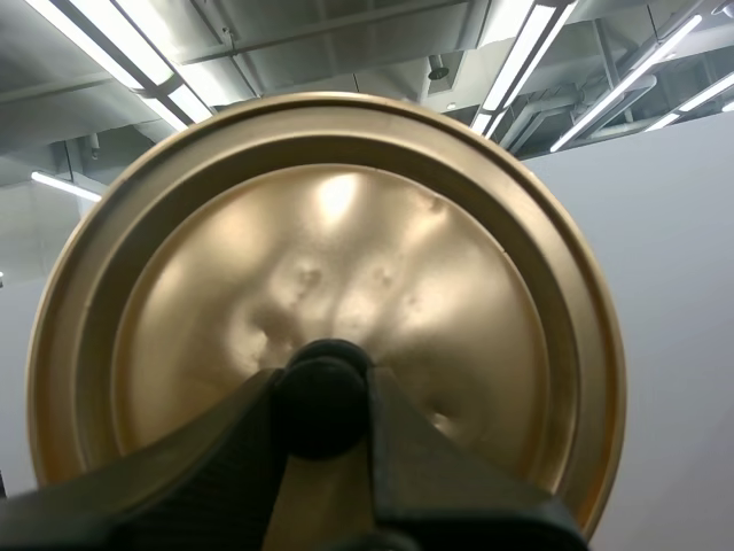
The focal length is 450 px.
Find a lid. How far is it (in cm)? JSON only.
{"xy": [294, 220], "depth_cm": 15.4}
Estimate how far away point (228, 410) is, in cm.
9.5
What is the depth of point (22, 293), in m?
0.579
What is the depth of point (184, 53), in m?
3.142
